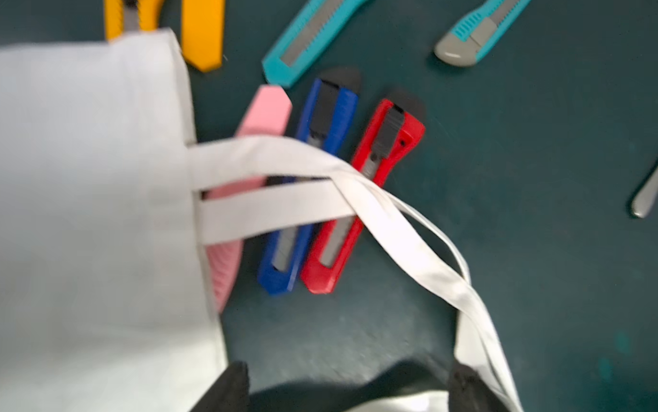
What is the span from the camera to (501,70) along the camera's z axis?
0.27 m

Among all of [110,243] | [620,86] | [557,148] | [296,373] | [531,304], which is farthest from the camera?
[620,86]

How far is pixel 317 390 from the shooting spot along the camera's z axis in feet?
0.67

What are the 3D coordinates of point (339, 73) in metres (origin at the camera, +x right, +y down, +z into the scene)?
(0.008, -0.087, 0.225)

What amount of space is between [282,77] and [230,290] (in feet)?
0.44

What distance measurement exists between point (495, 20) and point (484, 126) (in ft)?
0.28

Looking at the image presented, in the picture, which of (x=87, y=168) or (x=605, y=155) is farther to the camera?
(x=605, y=155)

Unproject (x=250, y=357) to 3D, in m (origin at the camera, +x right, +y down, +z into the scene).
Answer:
(-0.047, 0.086, 0.198)

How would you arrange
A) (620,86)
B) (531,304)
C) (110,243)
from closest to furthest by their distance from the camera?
(110,243)
(531,304)
(620,86)

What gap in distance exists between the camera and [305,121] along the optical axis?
21.6cm

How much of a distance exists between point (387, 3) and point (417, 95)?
75 mm

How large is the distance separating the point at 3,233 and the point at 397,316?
22.5cm

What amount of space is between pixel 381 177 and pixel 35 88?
20.5cm

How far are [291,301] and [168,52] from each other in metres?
0.16

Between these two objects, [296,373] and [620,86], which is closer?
[296,373]

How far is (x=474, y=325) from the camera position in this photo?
0.22 m

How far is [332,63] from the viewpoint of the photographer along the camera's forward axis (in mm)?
238

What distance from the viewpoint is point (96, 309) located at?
0.18 metres

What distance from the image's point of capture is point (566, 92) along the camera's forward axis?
281 millimetres

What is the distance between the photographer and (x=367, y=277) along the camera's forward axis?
219 mm

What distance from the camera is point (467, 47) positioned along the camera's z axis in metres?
0.25

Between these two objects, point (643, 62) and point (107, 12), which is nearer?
point (107, 12)

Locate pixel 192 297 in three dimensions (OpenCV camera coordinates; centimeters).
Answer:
(-7.3, 4.6, 17.9)
